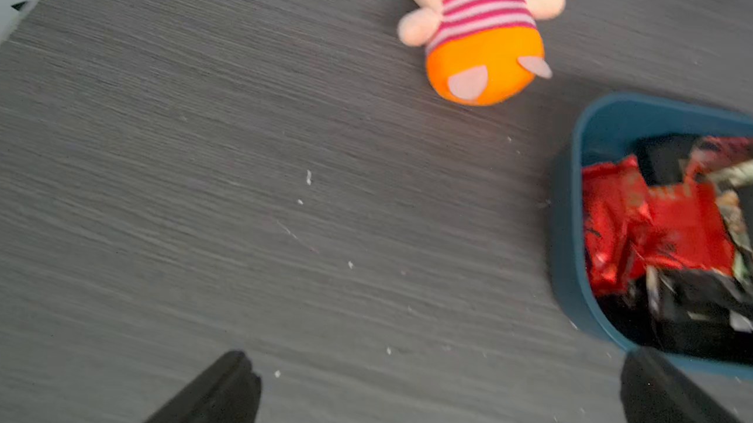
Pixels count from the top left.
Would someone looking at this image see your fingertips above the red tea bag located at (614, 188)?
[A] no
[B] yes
[A] no
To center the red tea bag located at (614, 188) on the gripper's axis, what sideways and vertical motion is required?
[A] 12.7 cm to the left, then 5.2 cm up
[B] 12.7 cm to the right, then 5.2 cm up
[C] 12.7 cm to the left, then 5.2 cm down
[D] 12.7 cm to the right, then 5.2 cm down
[D] 12.7 cm to the right, then 5.2 cm down
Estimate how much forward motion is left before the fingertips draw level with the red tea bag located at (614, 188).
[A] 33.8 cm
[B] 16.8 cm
[B] 16.8 cm
